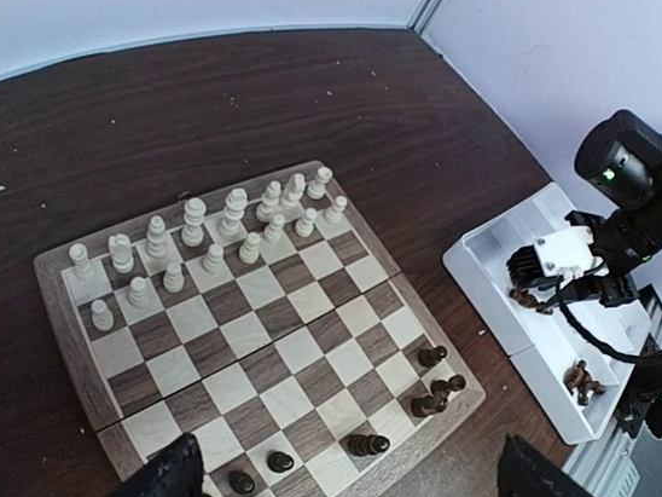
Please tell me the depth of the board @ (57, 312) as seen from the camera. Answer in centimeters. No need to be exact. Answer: 25 cm, roughly.
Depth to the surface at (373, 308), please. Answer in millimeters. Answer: Depth: 344 mm.
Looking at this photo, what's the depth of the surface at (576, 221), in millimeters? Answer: The camera is 352 mm from the surface at (576, 221).
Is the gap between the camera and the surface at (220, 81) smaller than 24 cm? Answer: No.
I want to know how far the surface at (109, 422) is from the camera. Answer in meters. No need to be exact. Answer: The surface at (109, 422) sits about 0.23 m away.
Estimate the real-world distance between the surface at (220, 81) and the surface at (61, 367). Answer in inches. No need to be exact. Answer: 15 in
